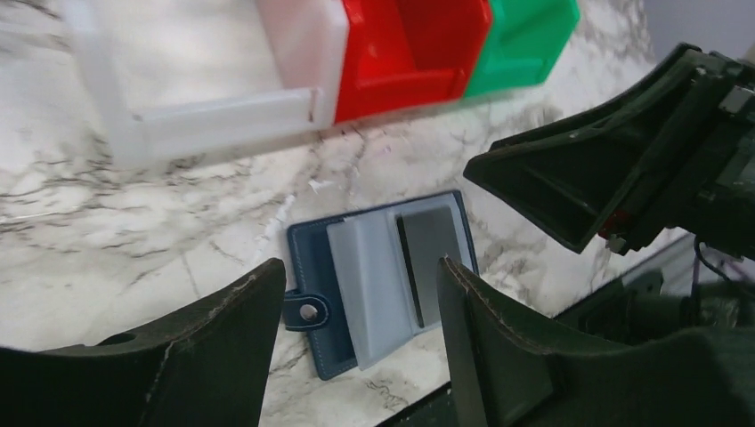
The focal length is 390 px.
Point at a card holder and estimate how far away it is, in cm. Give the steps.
Position in the image: (360, 304)
Edge pixels: (362, 210), (393, 350)
Apparent size = sqrt((393 - 362)^2 + (350 - 210)^2) = 143 px
True size: about 10.0 cm
Distance = focal length * true size / apparent size = 390 * 10.0 / 143 = 27.3 cm
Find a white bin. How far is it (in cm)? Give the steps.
Position in the image: (176, 126)
Edge pixels: (85, 83), (339, 83)
Apparent size = 339 - 85 = 254 px
True size: about 12.0 cm
Distance = focal length * true size / apparent size = 390 * 12.0 / 254 = 18.4 cm
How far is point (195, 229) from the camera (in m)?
0.223
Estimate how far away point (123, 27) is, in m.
0.212
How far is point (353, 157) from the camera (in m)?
0.286
